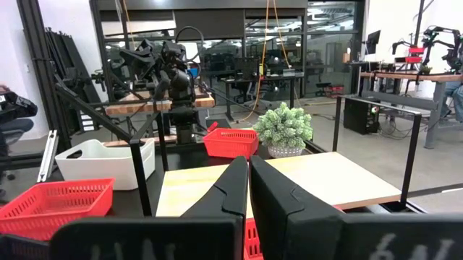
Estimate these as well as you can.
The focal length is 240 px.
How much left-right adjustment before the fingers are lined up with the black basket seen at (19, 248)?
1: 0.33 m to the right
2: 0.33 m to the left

2

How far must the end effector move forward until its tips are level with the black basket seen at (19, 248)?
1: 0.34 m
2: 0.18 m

2

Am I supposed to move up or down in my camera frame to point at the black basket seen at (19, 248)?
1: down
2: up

1

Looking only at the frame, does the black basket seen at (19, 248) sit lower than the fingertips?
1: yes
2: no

1

